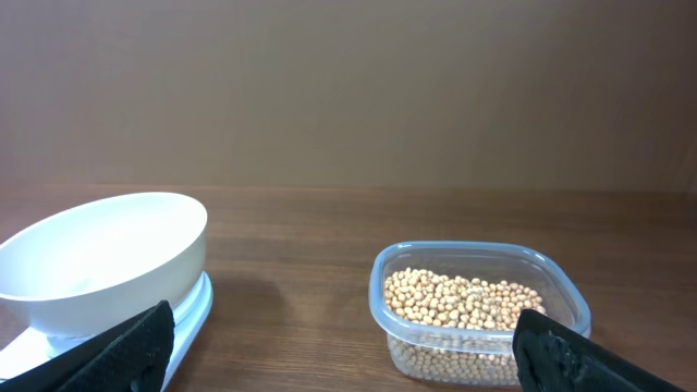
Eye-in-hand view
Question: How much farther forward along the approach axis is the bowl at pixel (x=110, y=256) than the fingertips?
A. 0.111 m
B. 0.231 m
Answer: B.

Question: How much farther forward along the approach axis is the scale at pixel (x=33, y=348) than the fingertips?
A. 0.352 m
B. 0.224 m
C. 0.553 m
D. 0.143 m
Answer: D.

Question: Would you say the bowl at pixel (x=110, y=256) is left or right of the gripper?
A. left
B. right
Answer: A.

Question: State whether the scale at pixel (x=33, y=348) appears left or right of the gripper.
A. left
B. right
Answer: A.

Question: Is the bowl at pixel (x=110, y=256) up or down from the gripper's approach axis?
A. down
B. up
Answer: A.

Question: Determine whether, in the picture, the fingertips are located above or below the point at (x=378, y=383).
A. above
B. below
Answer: A.

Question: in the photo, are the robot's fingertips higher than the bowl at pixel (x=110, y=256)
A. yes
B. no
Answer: B.

